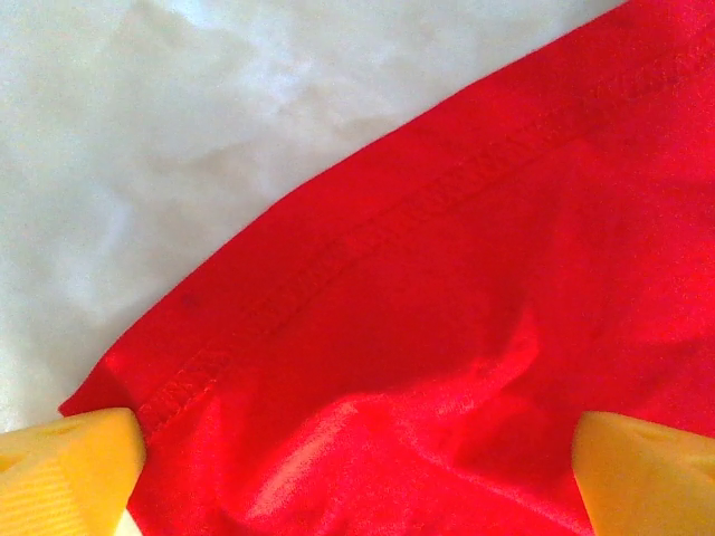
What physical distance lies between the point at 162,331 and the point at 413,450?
0.062 meters

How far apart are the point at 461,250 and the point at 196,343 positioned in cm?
6.0

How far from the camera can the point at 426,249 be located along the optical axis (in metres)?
0.097

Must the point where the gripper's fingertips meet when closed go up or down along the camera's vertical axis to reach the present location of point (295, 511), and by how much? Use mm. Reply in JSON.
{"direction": "down", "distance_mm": 20}

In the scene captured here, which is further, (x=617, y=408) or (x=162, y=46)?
(x=617, y=408)

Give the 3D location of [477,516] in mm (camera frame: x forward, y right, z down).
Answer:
(108, 32, 61)

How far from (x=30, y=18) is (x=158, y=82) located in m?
0.025

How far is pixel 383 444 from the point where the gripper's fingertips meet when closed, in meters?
0.011

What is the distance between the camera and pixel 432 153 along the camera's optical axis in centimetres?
9.4

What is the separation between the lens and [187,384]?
91 mm

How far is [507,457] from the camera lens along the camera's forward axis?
10.5 centimetres

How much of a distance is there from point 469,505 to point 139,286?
9.2 centimetres

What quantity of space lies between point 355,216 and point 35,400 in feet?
0.259

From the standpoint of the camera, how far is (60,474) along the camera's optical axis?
71mm

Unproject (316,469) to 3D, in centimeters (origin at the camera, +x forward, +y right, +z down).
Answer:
(9.8, -0.7, 4.4)

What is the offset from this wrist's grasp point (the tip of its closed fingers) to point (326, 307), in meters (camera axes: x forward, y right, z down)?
(0.001, -0.006, -0.027)

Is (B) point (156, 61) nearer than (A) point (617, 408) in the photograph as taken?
Yes

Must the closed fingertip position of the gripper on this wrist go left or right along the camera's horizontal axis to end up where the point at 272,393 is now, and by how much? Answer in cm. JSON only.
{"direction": "left", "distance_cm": 1.8}

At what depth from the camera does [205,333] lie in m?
0.091

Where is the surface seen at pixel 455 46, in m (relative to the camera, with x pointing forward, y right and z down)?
(0.094, 0.023, -0.049)

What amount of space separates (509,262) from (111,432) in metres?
0.090

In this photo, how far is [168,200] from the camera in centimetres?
9.1

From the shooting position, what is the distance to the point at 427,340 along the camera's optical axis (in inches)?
3.77

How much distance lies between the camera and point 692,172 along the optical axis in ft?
0.333
